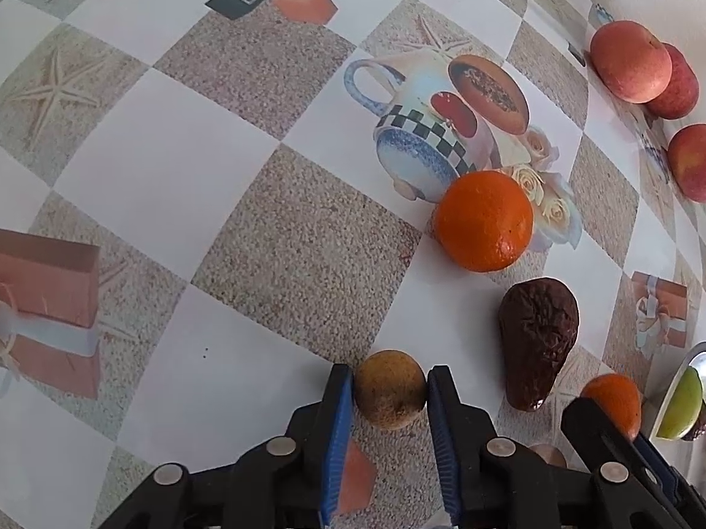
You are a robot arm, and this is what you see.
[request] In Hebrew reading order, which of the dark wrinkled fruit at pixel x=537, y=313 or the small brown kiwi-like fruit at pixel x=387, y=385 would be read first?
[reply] The dark wrinkled fruit
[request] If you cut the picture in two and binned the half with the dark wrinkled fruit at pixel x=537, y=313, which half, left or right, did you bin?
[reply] Right
